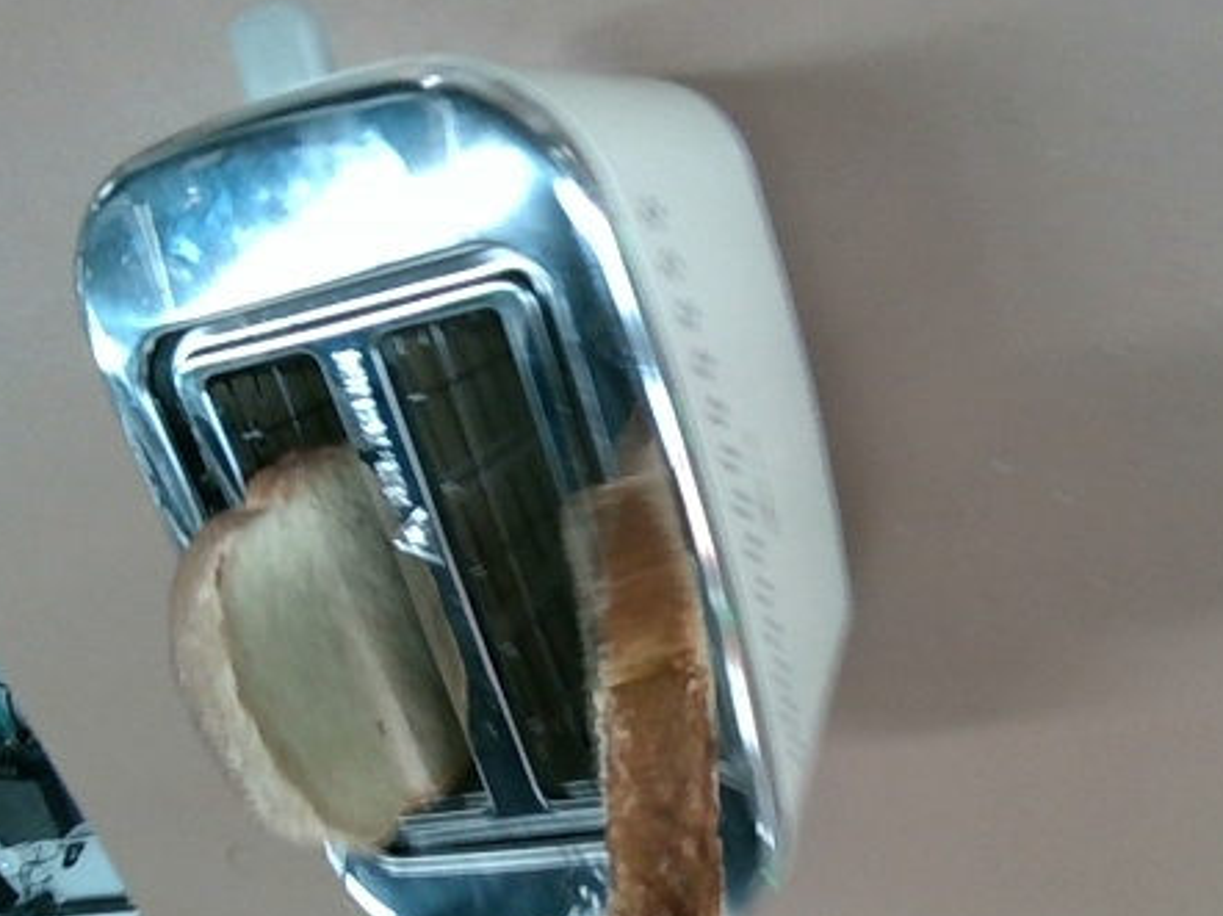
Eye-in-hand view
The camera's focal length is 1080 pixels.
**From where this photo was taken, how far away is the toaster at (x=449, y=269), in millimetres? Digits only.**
241

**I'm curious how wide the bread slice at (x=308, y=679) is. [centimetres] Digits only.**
5.8

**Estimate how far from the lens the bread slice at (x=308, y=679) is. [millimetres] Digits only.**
268

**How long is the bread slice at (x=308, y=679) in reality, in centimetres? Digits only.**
9.5

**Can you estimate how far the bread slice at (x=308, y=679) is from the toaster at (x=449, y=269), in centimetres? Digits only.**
10.7

